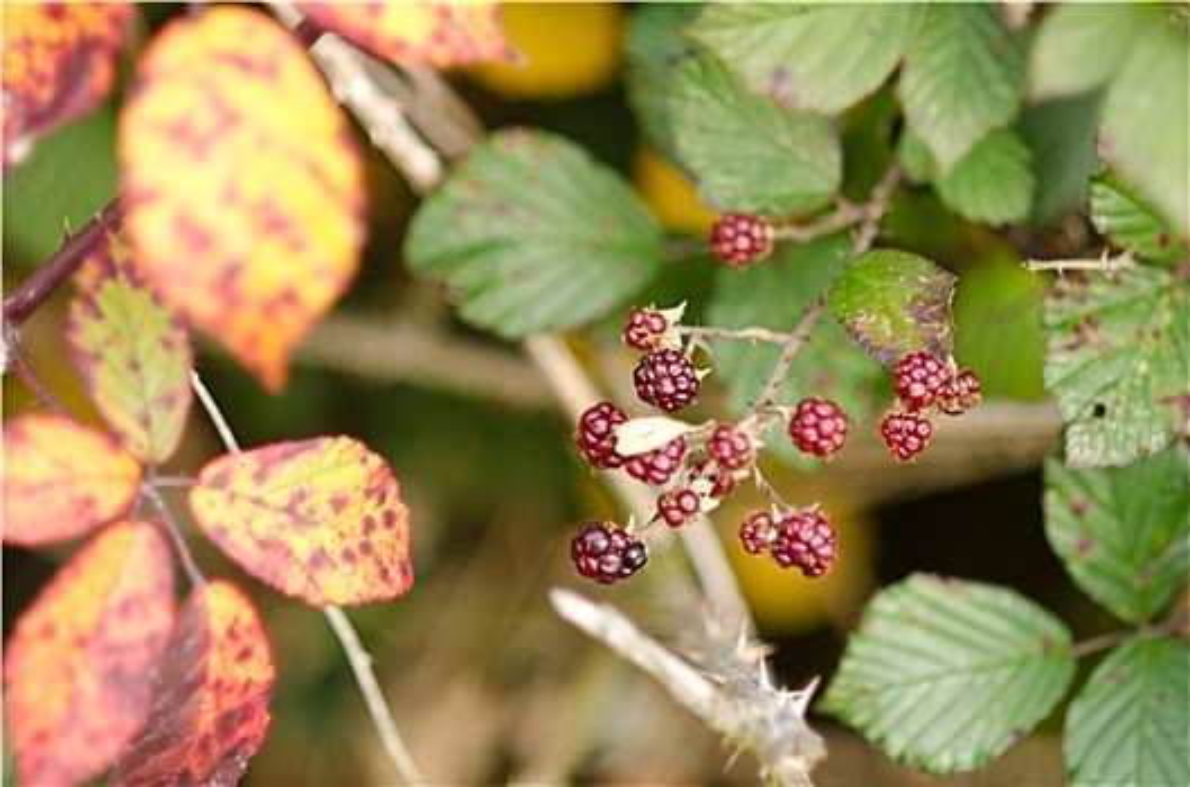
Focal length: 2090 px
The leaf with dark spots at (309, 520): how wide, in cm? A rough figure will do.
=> Roughly 3 cm
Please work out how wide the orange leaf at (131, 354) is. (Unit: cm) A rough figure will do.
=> Roughly 2 cm
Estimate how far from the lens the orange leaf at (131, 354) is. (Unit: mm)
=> Roughly 374 mm
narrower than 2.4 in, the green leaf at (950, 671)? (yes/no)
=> Yes
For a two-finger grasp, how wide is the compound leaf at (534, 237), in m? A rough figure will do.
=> Roughly 0.05 m
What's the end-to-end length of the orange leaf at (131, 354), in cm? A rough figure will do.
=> Roughly 4 cm
